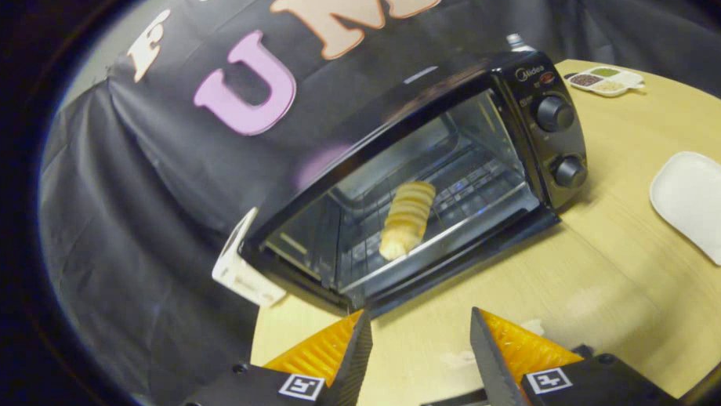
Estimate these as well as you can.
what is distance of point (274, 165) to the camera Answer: 752 mm.
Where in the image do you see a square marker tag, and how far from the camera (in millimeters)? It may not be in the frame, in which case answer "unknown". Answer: (302, 386), 62 mm
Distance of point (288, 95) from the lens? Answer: Approximately 623 mm.
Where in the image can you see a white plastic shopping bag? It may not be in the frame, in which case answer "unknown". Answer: unknown
